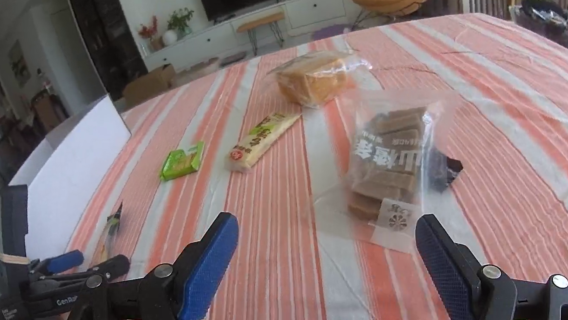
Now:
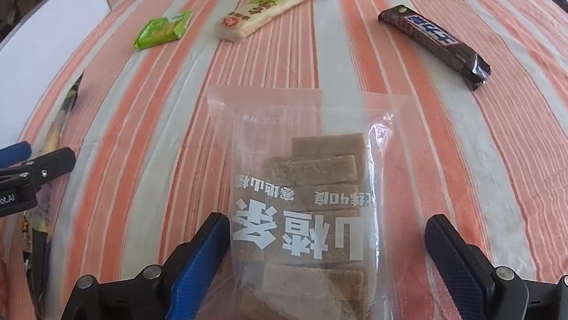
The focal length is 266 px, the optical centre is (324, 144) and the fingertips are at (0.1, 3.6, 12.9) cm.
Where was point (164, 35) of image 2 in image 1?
[183, 168]
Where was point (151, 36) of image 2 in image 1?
[173, 169]
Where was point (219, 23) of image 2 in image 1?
[227, 156]
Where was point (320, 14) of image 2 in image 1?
[310, 133]
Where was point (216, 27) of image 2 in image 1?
[226, 160]
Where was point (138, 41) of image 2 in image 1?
[162, 173]
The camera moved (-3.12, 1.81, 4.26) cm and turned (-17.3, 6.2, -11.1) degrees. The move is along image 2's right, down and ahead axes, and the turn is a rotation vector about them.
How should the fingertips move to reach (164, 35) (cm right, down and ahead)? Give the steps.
In image 1: (183, 168)
Lens distortion: too large to triangulate
Depth ≈ 20.9 cm
Right of the camera ≈ -15.6 cm
Down from the camera ≈ -10.7 cm
From the fingertips = (right, down, depth) - fingertips = (-15.6, -10.7, 20.9) - (0.1, 3.6, 12.9) = (-15.7, -14.3, 8.0) cm
Between the fingers? no
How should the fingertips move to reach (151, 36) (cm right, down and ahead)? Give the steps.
In image 1: (173, 169)
Lens distortion: too large to triangulate
Depth ≈ 20.9 cm
Right of the camera ≈ -17.3 cm
Down from the camera ≈ -10.8 cm
From the fingertips = (right, down, depth) - fingertips = (-17.3, -10.8, 20.9) - (0.1, 3.6, 12.9) = (-17.4, -14.4, 8.0) cm
Between the fingers? no
